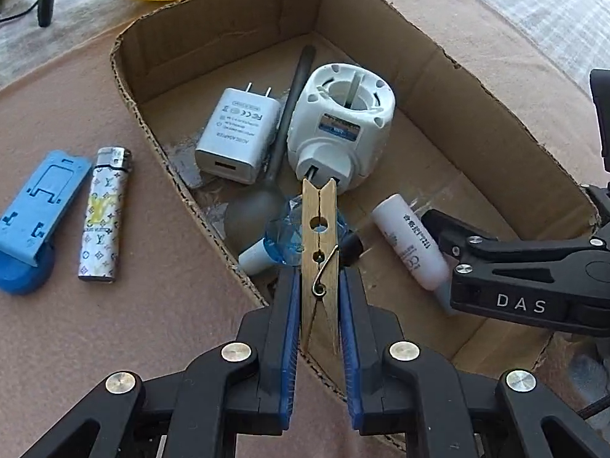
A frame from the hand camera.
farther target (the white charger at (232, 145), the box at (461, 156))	the box
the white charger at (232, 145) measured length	5.1 cm
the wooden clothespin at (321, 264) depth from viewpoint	11.9 cm
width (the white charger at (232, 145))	3.6 cm
